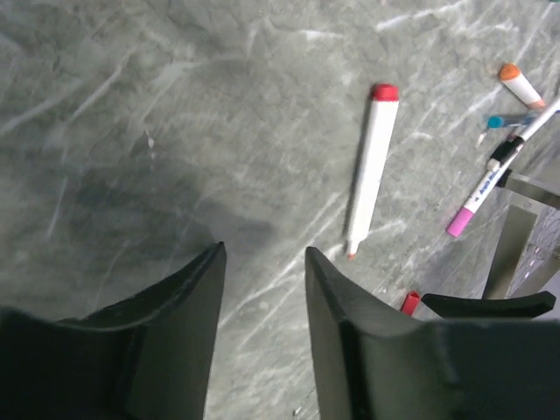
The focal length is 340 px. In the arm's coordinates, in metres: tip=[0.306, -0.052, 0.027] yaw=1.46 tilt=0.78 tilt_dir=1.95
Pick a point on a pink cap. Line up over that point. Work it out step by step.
Pink cap: at (465, 214)
Spot straight below the gripper: (241, 234)
Error right in the image: about 0.261 m
Error up in the image: about -0.087 m, after correcting for the viewing angle (in raw pixels, the point is above the landing spot)
Image right, in the arm's axes = (cos(yaw), sin(yaw)) = (cos(1.46), sin(1.46)) = (0.111, 0.994)
Image up, in the arm's axes = (-sin(yaw), cos(yaw)) = (-0.994, 0.111)
Move = error right * image right + error up * image up = 0.261 * (0.111, 0.994) + (-0.087) * (-0.994, 0.111) = (0.115, 0.250) m
New position = tip + move = (0.306, -0.052) + (0.115, 0.250) = (0.421, 0.198) m
Length of the move = sqrt(0.115^2 + 0.250^2) = 0.275 m
Lined up before moving (within 0.02 m)? 0.275 >= 0.02, so no
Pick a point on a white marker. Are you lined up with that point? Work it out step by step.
White marker: at (383, 108)
Spot straight below the gripper: (241, 234)
Error right in the image: about 0.082 m
Error up in the image: about 0.047 m
Image right, in the arm's axes = (cos(yaw), sin(yaw)) = (cos(1.46), sin(1.46)) = (0.111, 0.994)
Image up, in the arm's axes = (-sin(yaw), cos(yaw)) = (-0.994, 0.111)
Move = error right * image right + error up * image up = 0.082 * (0.111, 0.994) + 0.047 * (-0.994, 0.111) = (-0.038, 0.087) m
New position = tip + move = (0.306, -0.052) + (-0.038, 0.087) = (0.268, 0.035) m
Length of the move = sqrt((-0.038)^2 + 0.087^2) = 0.095 m
Lined up (within 0.02 m)? 0.095 >= 0.02, so no
